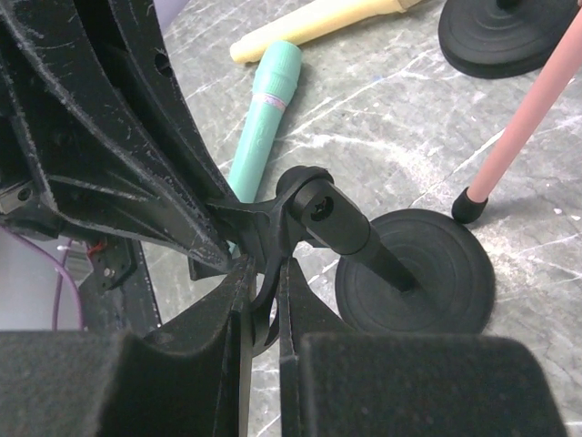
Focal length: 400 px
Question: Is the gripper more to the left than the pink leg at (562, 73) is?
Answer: yes

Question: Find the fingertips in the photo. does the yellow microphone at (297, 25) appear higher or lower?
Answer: higher

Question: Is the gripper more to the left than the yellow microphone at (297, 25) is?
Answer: yes

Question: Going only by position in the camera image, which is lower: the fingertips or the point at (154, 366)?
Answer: the point at (154, 366)

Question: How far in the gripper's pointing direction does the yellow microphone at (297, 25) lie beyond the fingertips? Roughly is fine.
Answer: approx. 34 centimetres

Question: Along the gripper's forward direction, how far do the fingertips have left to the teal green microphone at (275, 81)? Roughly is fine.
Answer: approx. 27 centimetres

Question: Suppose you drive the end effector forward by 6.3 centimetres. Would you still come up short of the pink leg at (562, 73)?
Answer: yes

